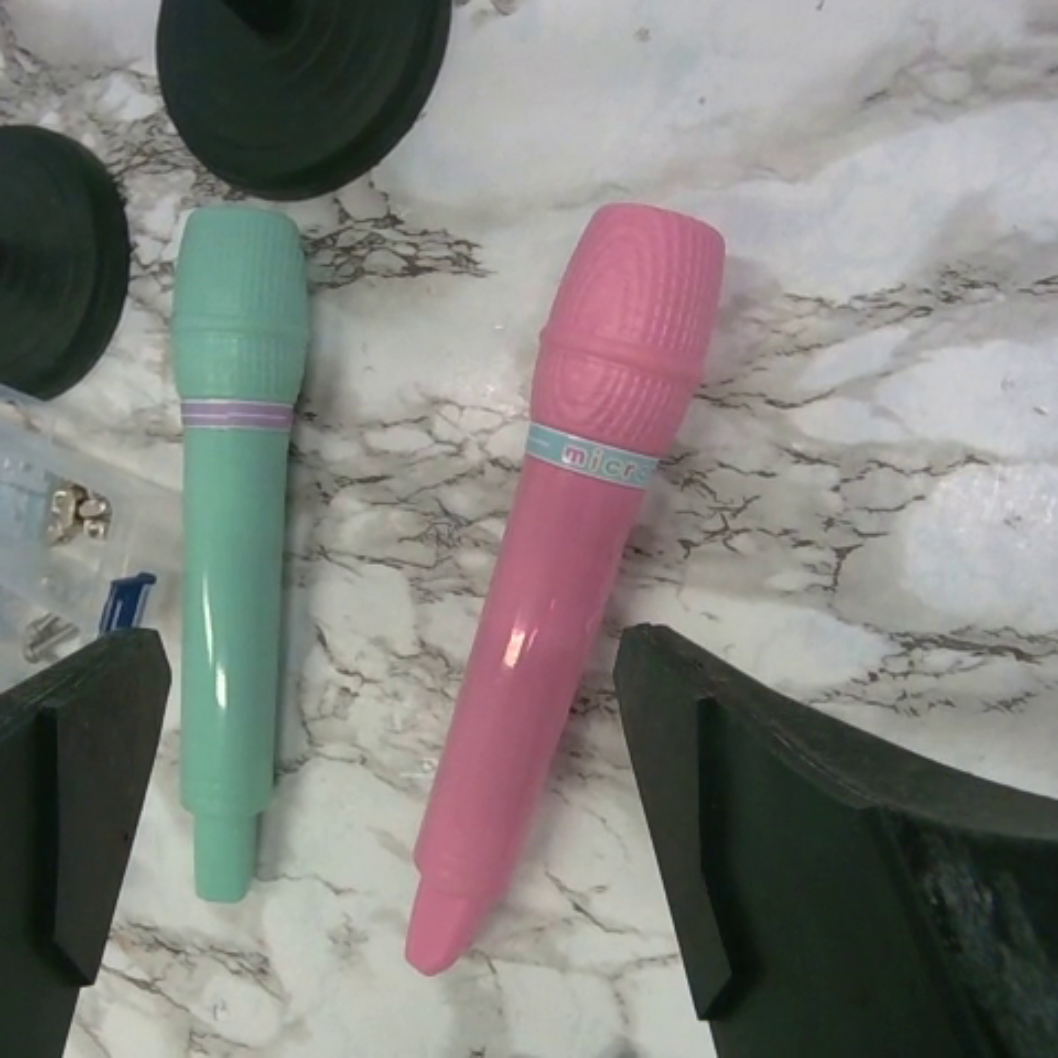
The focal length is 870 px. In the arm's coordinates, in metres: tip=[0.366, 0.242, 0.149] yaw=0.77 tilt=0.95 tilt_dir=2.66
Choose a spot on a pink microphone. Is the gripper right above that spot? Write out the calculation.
Pink microphone: at (563, 552)
Going straight down, the gripper lands at: (544, 608)
Offset right in the picture ≈ 0.005 m
Offset up in the picture ≈ 0.016 m
Picture right, in the arm's axes = (cos(yaw), sin(yaw)) = (cos(0.77), sin(0.77)) = (0.718, 0.696)
Picture up, in the arm's axes = (-sin(yaw), cos(yaw)) = (-0.696, 0.718)
Move = offset right × picture right + offset up × picture up = 0.005 × (0.718, 0.696) + 0.016 × (-0.696, 0.718) = (-0.008, 0.015) m
Target = tip + move = (0.366, 0.242) + (-0.008, 0.015) = (0.358, 0.257) m
Distance to move = √((-0.008)² + 0.015²) = 0.017 m
Lined up (within 0.02 m)? 0.017 < 0.02, so yes
